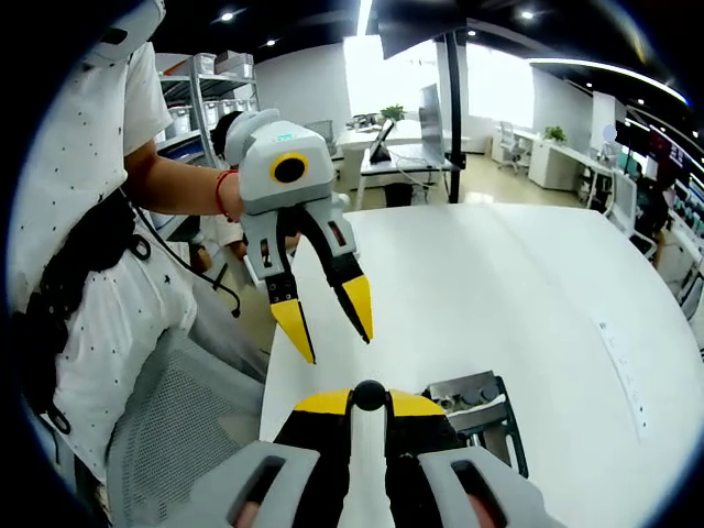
**Question:** quick check: the spot at (506, 168) or the spot at (433, 124) closer to cam? Answer in a sentence.
**Answer:** That's the spot at (433, 124).

**Question:** checking depth order, the spot at (322, 204) or the spot at (326, 91) nearer the camera? Answer in a sentence.
**Answer:** The nearer one is the spot at (322, 204).

**Question:** Guess how far the spot at (281, 200) is from the lens. Tell me briefly.
**Answer:** Maybe 6.9 inches.

**Question:** For this image, determine the depth of the spot at (180, 344). Tell me briefly.
**Answer:** Depth: 8.2 inches.

